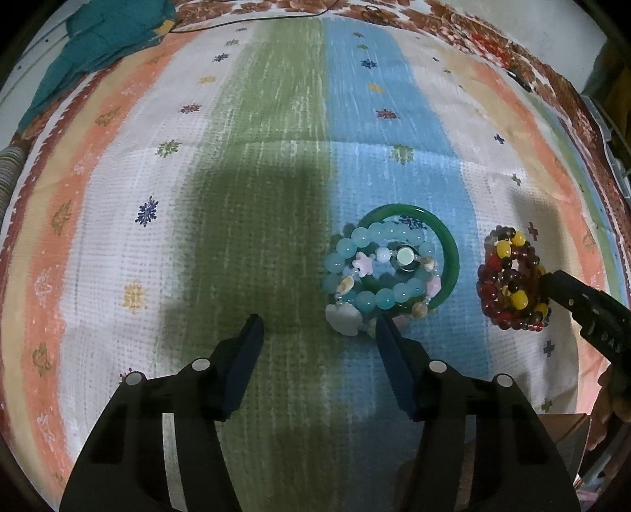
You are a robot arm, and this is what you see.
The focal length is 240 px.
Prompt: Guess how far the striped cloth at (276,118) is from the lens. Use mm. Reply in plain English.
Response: In camera coordinates, the striped cloth at (276,118) has a depth of 175 millimeters.

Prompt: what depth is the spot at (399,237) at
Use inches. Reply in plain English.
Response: From where the picture was taken, the spot at (399,237) is about 5.9 inches away.

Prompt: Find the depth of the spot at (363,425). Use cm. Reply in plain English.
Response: In this image, the depth of the spot at (363,425) is roughly 11.1 centimeters.

